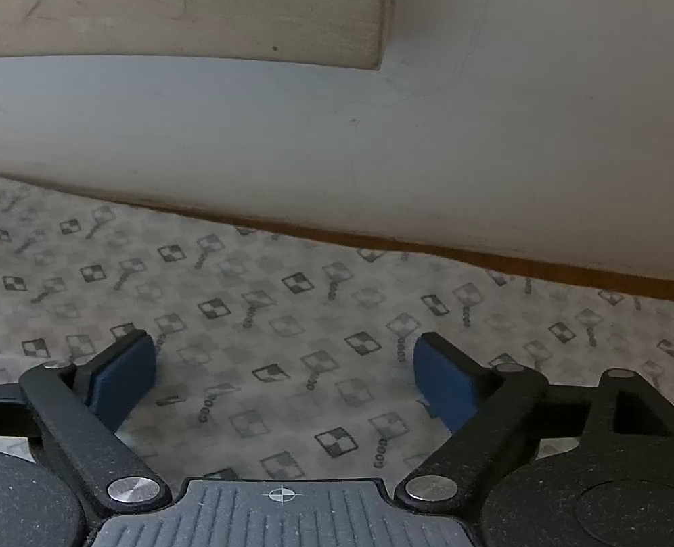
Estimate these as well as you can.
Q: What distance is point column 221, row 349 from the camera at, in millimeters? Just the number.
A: 156
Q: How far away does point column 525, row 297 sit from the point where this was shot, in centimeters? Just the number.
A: 18.4
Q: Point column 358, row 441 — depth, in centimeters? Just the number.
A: 13.7
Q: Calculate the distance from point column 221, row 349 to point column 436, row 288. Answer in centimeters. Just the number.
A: 8.0
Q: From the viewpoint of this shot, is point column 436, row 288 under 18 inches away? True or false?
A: true
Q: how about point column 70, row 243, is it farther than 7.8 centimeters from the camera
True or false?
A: true
